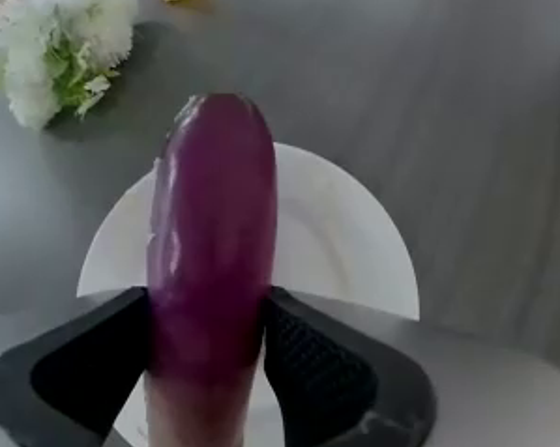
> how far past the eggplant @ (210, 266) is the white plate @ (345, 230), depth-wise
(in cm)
4.9 centimetres
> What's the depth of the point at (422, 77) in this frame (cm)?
15.6 centimetres
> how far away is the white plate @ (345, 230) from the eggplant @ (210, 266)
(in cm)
7.1 centimetres
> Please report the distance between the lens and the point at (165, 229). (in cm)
8.4 centimetres
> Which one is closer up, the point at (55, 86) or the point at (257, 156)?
The point at (257, 156)
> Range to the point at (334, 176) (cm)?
14.1 centimetres
